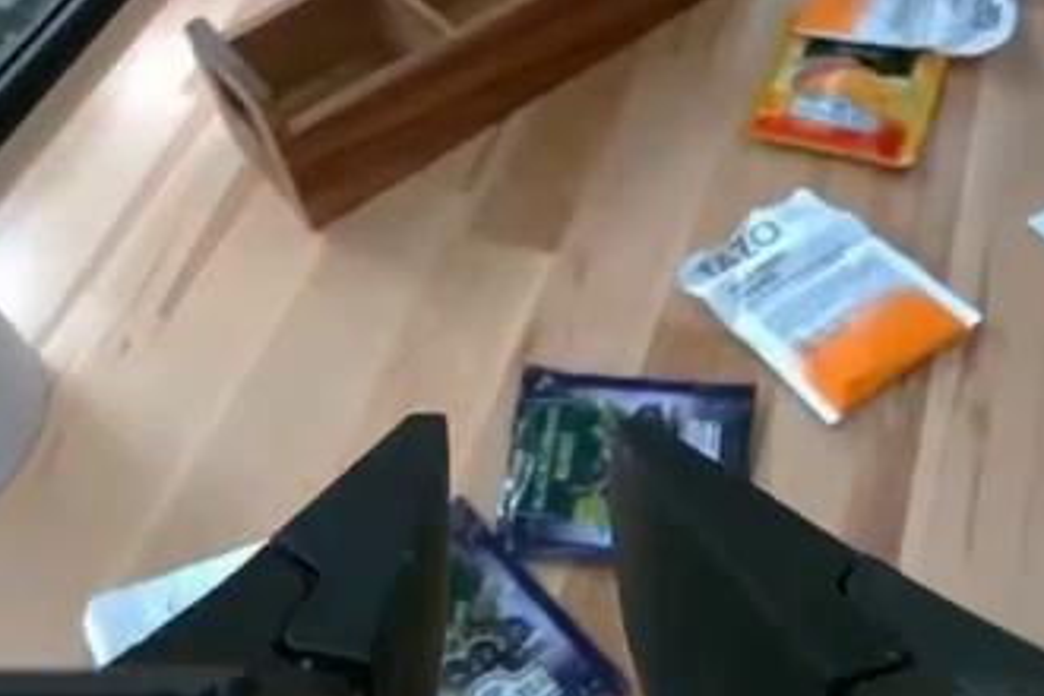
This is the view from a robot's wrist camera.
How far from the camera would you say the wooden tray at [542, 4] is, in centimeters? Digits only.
41.4

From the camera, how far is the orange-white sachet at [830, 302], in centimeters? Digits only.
34.5

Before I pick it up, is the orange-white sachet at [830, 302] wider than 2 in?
yes

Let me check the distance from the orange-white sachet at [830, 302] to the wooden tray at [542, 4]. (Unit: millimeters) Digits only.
165

